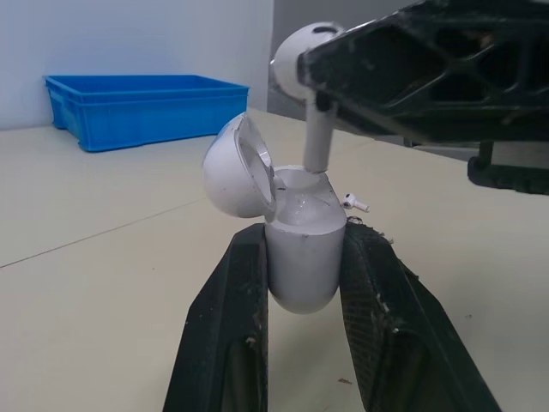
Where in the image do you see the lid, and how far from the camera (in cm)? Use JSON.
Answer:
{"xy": [236, 168], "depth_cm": 7.3}

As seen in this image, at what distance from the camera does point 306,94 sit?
77 millimetres

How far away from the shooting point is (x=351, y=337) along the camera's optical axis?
7.6 cm

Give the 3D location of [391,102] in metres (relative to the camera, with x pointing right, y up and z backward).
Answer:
(0.023, 0.021, -0.068)

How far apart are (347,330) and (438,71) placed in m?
0.059

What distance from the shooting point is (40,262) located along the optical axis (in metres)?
0.255

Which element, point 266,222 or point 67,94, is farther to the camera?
point 67,94

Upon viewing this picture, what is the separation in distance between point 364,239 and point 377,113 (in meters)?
0.029

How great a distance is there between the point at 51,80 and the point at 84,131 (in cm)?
15.2

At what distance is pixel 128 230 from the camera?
0.304 metres

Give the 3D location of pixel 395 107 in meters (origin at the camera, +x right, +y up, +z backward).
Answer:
(0.024, 0.020, -0.068)

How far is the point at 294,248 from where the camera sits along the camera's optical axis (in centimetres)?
8.1

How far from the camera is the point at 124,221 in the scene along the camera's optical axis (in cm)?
31.8

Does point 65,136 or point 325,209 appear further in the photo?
point 65,136

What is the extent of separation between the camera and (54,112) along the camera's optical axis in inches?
22.54

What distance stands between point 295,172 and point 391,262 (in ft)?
0.105

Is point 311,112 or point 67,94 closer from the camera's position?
point 311,112

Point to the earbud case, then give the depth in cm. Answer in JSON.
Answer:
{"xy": [300, 275], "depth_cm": 8.3}

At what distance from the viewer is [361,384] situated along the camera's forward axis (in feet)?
0.233
